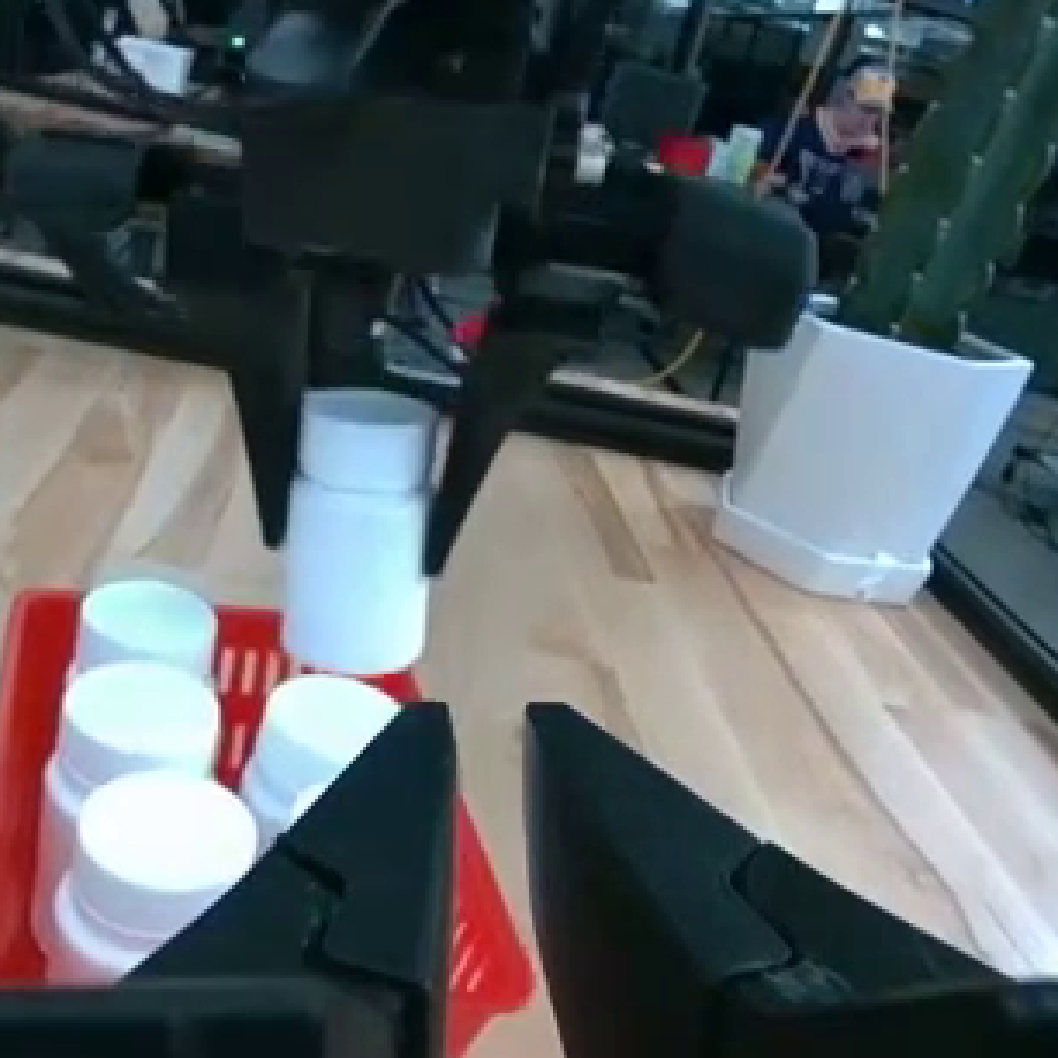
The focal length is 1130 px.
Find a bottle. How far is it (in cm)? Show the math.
Pixel: (361, 492)
Endpoints: (289, 527), (424, 534)
Size in the image = √((424 - 289)² + (534 - 527)²) = 135 px
Actual size ≈ 3.5 cm
Depth = focal length · actual size / size in the image = 1130 · 3.5 / 135 = 29.3 cm
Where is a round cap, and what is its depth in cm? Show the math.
Pixel: (171, 831)
Endpoints: (89, 912), (217, 785)
Size in the image = √((217 - 89)² + (912 - 785)²) = 180 px
Actual size ≈ 3.6 cm
Depth = focal length · actual size / size in the image = 1130 · 3.6 / 180 = 22.6 cm
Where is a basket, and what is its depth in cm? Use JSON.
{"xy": [485, 917], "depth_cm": 24.8}
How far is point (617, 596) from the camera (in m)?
0.56
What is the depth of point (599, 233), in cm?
25.7
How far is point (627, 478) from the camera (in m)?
0.73
